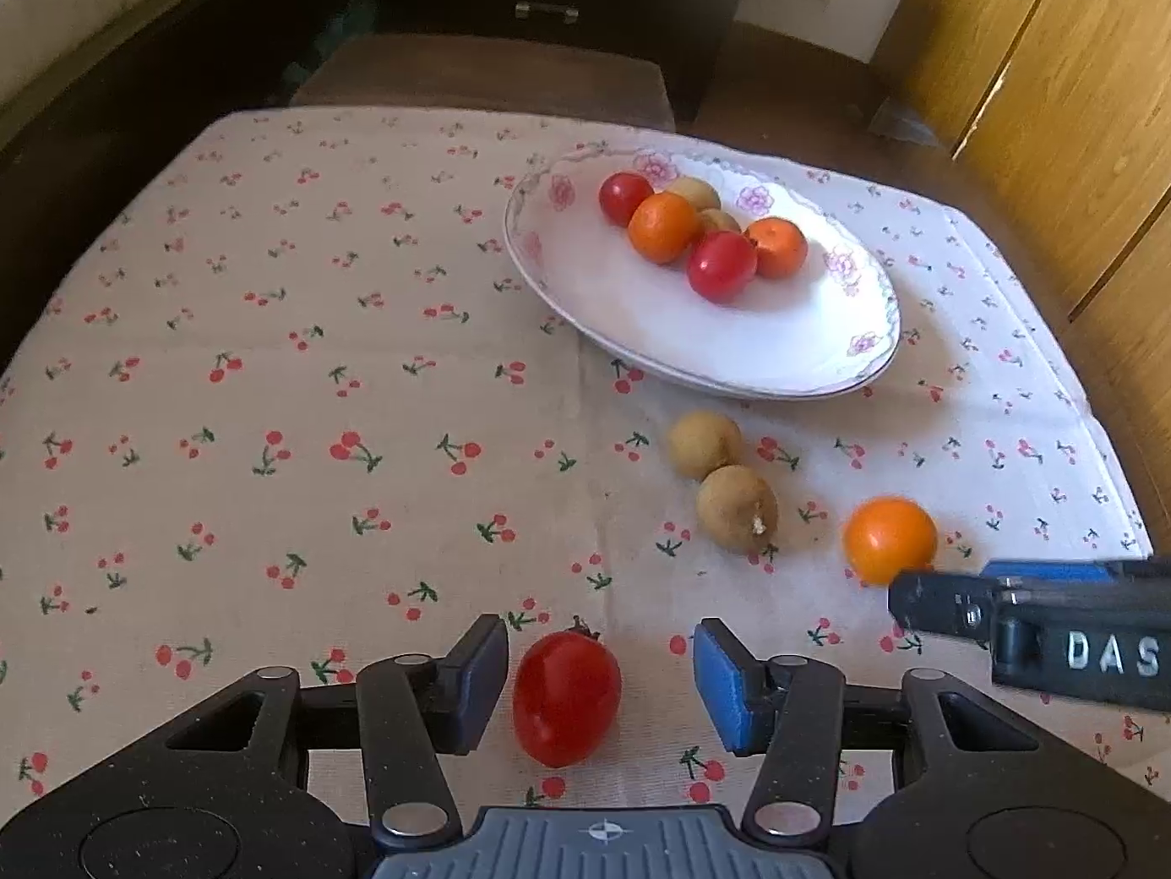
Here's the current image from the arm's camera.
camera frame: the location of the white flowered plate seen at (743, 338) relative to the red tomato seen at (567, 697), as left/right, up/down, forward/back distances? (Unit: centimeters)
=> 7.1 centimeters to the right, 11.9 centimeters up and 12.3 centimeters forward.
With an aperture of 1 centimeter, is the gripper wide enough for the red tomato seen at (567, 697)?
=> No.
